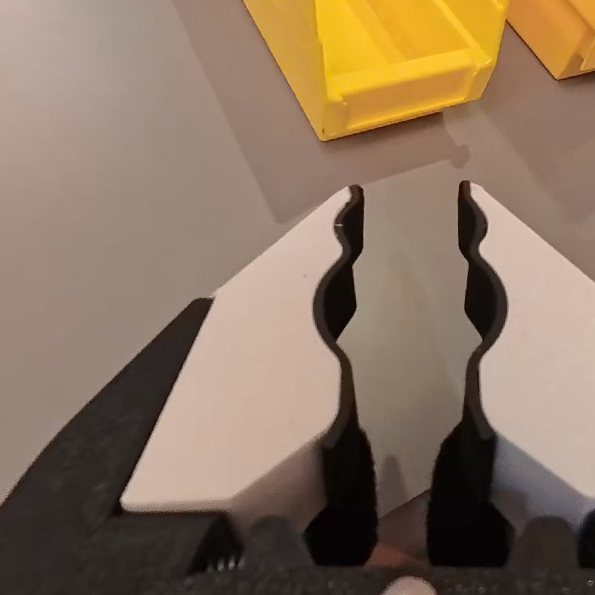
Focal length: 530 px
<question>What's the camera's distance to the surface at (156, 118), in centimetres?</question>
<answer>29.8 centimetres, roughly.</answer>
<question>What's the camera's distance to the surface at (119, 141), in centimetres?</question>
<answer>29.0 centimetres, roughly.</answer>
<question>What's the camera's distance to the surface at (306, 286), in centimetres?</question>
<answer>10.0 centimetres, roughly.</answer>
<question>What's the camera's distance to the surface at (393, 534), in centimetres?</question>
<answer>21.1 centimetres, roughly.</answer>
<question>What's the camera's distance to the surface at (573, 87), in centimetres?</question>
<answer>31.3 centimetres, roughly.</answer>
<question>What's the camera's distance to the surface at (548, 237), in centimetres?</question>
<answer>26.2 centimetres, roughly.</answer>
